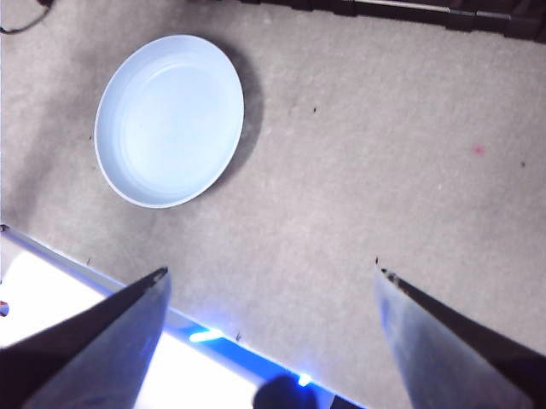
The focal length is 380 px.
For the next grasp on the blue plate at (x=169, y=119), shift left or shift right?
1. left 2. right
1. left
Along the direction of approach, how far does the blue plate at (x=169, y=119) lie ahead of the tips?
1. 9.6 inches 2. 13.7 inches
2. 13.7 inches
